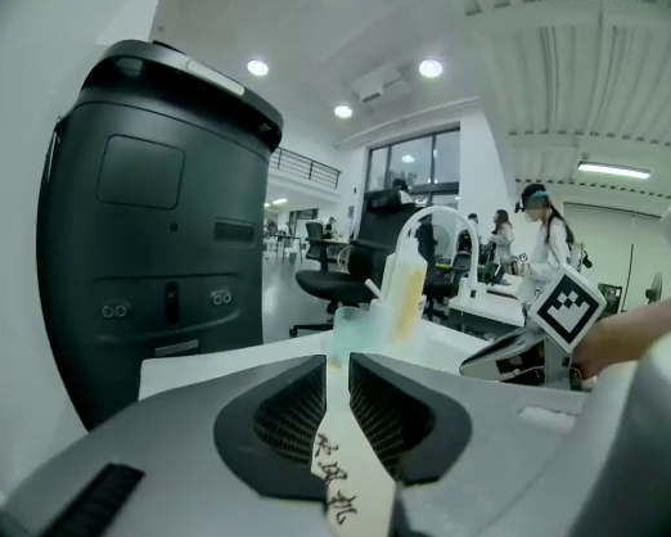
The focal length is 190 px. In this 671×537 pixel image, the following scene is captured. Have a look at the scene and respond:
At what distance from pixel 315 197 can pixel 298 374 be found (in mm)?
6747

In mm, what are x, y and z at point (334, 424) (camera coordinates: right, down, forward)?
(-2, 207, 220)

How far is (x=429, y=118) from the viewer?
4098 millimetres

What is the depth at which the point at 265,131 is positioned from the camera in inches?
16.50

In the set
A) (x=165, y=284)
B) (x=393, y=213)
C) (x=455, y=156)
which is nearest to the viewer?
(x=165, y=284)

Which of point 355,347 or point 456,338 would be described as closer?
point 355,347

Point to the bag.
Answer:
[347, 491]

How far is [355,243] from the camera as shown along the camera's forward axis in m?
0.91

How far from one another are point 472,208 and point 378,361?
4911 millimetres

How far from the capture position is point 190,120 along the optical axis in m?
0.28

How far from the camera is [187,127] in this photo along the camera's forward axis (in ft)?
0.91

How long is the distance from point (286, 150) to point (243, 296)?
610.3 cm

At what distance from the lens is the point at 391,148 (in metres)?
5.42

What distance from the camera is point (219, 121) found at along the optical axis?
321 mm

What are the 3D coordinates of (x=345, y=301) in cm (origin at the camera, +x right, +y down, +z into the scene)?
(5.2, 18.1, 105.7)

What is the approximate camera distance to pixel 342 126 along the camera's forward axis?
5.51 m

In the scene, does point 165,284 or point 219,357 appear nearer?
point 219,357

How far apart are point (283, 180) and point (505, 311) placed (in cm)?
601.6
